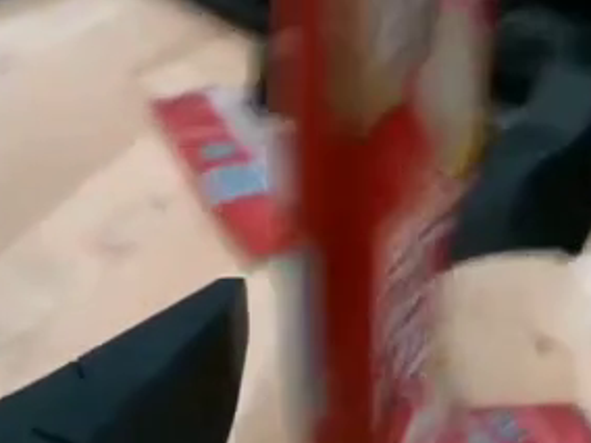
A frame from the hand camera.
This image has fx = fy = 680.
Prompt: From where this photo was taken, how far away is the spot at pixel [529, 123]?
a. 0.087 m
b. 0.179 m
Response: b.

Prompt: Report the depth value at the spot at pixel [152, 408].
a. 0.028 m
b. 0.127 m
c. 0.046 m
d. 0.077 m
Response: d.

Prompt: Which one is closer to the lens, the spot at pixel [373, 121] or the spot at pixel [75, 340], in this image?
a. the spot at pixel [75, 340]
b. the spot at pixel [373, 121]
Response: b.

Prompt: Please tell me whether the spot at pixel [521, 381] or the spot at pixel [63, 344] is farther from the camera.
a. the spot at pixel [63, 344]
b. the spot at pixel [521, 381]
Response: b.

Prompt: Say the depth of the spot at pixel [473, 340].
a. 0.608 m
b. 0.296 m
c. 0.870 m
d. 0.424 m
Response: d.

